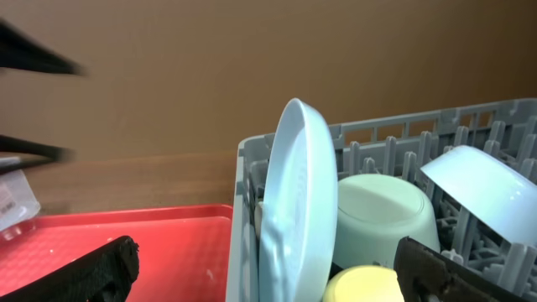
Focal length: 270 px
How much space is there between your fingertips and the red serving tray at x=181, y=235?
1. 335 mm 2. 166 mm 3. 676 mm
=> 1
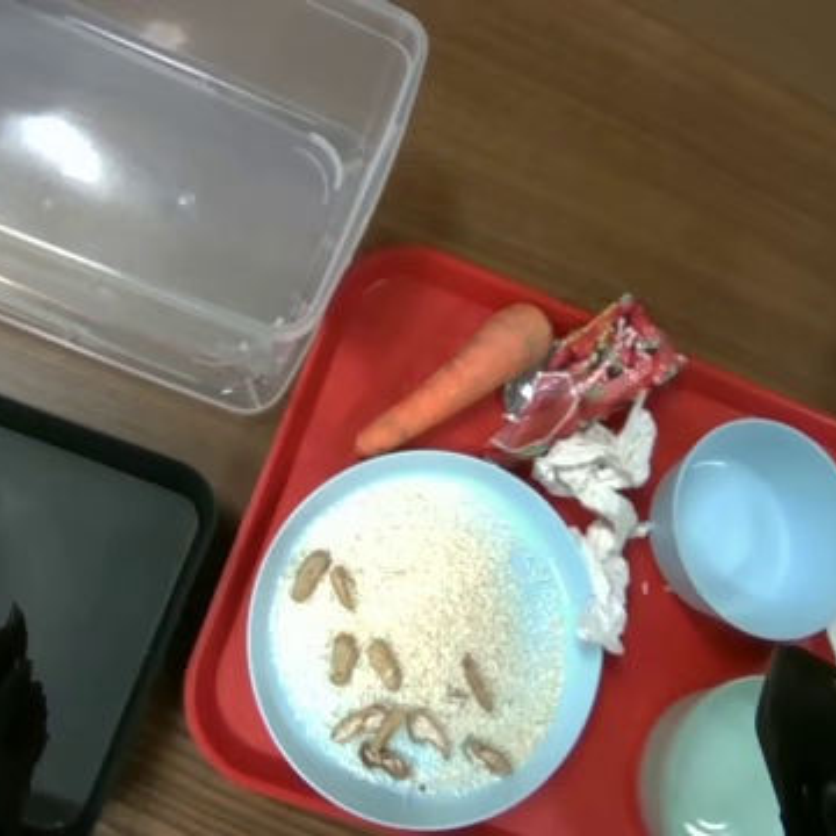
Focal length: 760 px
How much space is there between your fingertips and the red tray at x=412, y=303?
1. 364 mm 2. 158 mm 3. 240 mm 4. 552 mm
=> 1
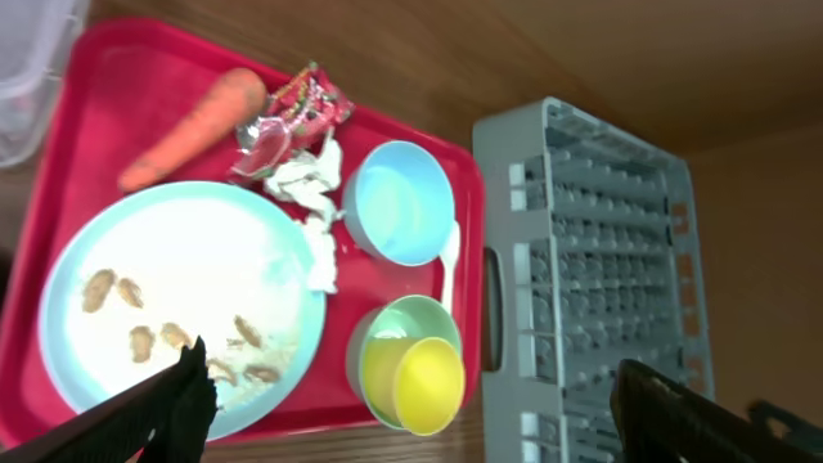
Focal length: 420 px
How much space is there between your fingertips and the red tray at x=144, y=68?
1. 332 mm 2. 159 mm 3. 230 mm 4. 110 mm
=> 1
